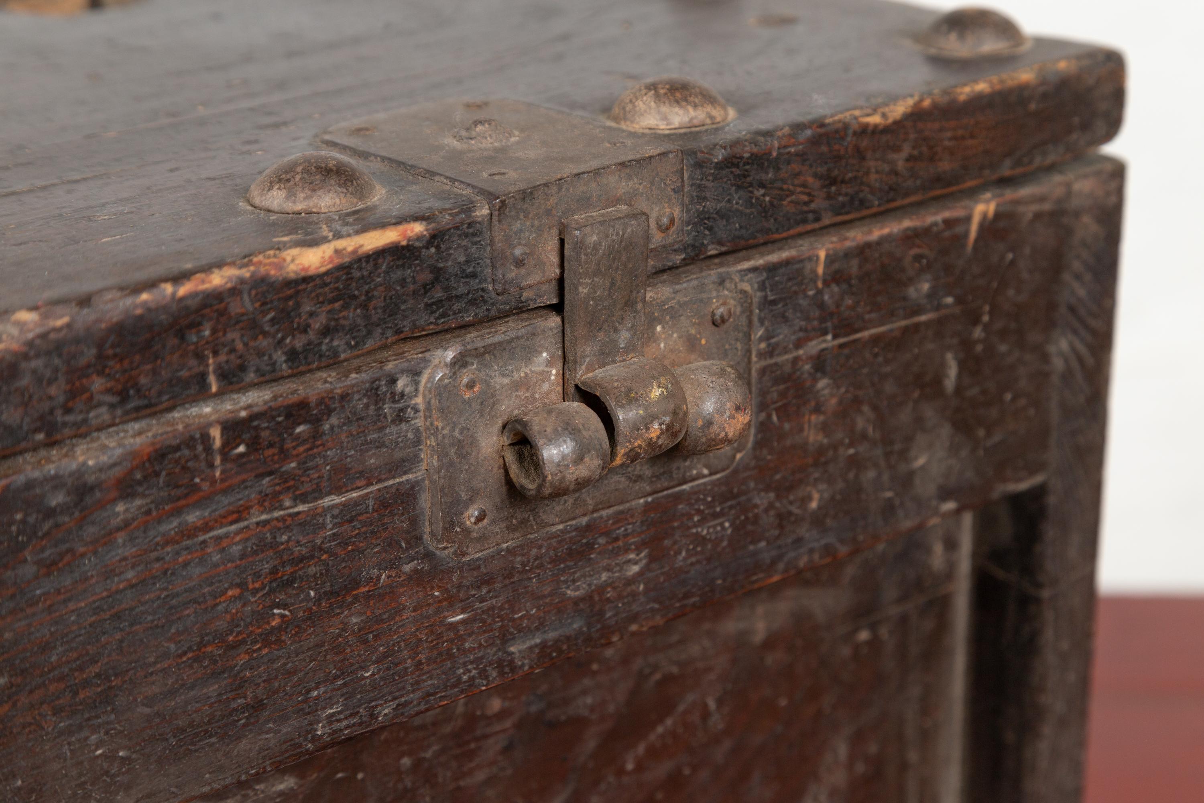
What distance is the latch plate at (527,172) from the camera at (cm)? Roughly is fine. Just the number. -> 47
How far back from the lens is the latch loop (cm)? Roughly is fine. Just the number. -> 47
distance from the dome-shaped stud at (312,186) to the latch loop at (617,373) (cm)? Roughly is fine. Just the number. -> 8
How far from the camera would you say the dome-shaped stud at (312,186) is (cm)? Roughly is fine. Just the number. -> 45
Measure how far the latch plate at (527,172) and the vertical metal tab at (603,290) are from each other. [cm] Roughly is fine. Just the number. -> 3
